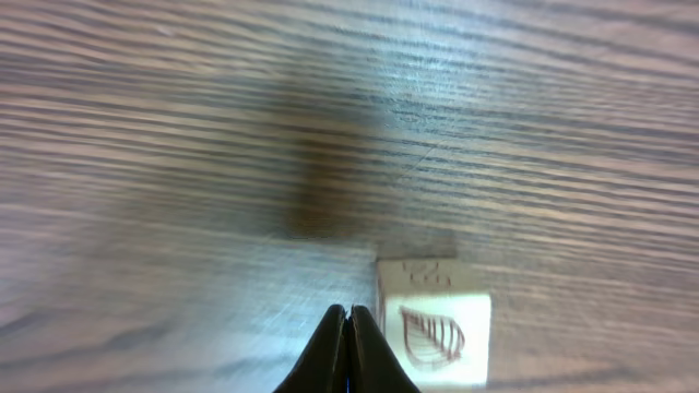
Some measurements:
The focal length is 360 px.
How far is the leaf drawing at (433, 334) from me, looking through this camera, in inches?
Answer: 3.9 in
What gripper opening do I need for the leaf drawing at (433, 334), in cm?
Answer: 1.7 cm
